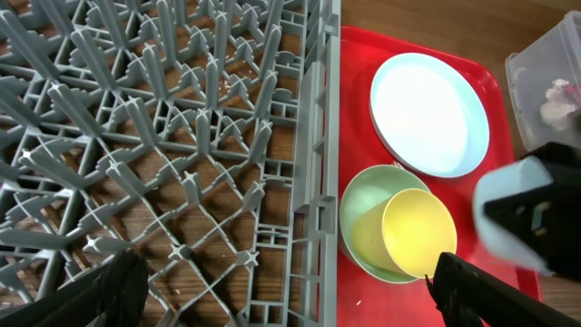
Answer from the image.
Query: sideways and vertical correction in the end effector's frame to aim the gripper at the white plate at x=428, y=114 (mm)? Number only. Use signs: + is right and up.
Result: [+193, -47]
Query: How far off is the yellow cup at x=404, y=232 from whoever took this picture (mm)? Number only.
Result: 309
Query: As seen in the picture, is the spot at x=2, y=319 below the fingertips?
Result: yes
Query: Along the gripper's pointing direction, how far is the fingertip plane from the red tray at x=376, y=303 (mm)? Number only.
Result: 145
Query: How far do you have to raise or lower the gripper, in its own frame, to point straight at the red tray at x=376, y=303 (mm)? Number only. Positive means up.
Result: -200
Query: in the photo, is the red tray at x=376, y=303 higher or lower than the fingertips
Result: lower
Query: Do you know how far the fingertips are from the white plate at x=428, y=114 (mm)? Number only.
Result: 386
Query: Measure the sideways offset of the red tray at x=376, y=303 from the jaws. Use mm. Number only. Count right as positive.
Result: +92
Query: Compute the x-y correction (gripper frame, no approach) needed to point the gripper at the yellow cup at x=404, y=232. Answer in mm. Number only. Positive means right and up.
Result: [+120, -128]
